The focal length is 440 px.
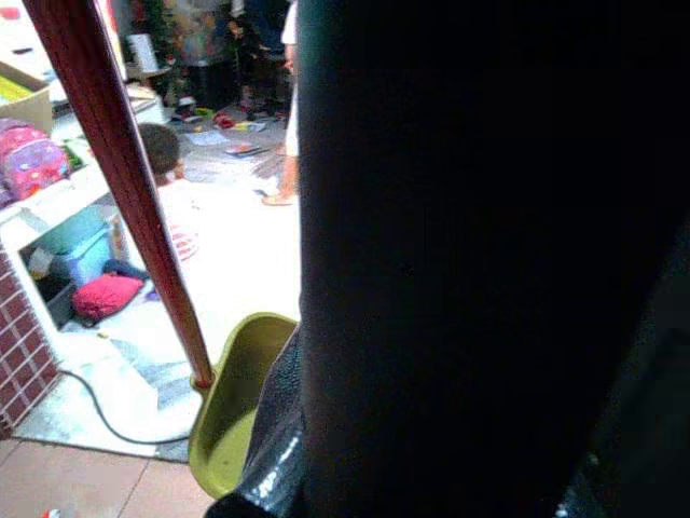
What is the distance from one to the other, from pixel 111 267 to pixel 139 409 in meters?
0.545

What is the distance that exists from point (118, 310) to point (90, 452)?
448mm

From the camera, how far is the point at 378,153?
56 millimetres

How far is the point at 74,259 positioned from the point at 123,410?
0.484 metres

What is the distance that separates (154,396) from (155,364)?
0.105m

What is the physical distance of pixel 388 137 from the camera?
0.055m

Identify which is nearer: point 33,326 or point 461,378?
point 461,378

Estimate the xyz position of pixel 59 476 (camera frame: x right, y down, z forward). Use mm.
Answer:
(-557, 444, 857)

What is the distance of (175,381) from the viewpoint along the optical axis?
3.472ft

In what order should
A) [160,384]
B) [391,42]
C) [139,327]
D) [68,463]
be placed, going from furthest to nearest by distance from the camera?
[139,327], [160,384], [68,463], [391,42]

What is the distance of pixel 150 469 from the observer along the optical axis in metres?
0.876

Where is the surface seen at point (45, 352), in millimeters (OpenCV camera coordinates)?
(-680, 232, 996)

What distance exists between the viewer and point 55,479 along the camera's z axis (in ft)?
2.798

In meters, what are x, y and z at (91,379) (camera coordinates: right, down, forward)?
(-0.609, 0.310, 1.051)

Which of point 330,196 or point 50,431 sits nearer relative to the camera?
point 330,196

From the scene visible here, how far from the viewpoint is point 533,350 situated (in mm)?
62

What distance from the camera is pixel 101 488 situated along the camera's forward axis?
84.4 cm

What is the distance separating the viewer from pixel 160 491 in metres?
0.843

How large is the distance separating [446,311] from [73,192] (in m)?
1.241

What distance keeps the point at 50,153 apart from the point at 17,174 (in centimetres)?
11.2

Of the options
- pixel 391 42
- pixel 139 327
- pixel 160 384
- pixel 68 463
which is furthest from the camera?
pixel 139 327

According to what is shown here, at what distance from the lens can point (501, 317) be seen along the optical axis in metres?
0.061

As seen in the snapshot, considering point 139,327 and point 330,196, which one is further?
point 139,327
